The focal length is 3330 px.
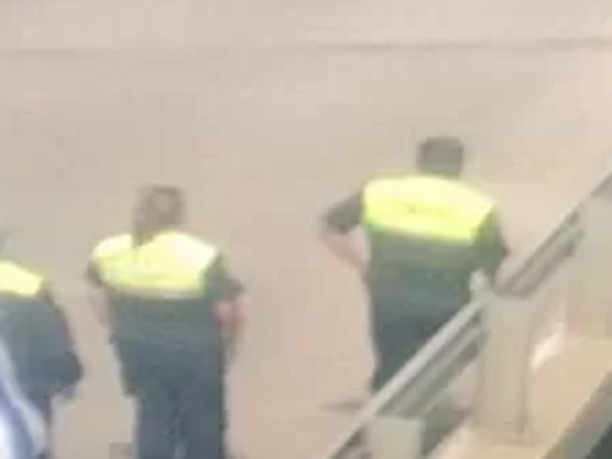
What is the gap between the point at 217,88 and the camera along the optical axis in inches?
795

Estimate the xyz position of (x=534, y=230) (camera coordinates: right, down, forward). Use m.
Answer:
(1.19, 0.01, 17.36)

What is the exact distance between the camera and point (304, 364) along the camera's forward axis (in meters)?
15.2

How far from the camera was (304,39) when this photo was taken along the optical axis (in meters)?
21.4

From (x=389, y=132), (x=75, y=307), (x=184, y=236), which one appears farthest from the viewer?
(x=389, y=132)

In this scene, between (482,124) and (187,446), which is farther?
(482,124)

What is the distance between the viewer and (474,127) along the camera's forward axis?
19451mm

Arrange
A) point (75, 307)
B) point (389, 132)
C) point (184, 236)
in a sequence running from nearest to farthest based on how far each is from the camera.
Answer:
point (184, 236)
point (75, 307)
point (389, 132)

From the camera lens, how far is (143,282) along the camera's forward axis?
1244 centimetres

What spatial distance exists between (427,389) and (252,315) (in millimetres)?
4590

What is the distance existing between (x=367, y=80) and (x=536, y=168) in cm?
210

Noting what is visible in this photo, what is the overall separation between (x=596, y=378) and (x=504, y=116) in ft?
21.3

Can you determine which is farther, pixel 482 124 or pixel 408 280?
pixel 482 124

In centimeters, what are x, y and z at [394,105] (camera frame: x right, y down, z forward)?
(53, -74, 1986)

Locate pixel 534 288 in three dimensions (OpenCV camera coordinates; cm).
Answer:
(87, 23, 1274)

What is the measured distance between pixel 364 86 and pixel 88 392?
6033 mm

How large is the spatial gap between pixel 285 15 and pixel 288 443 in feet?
27.1

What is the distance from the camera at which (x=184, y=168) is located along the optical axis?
1853cm

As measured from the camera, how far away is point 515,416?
1250 cm

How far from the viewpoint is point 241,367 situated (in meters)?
15.1

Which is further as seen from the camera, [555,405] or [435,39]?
[435,39]

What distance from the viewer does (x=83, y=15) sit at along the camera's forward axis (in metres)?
21.9

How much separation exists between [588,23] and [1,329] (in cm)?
1003
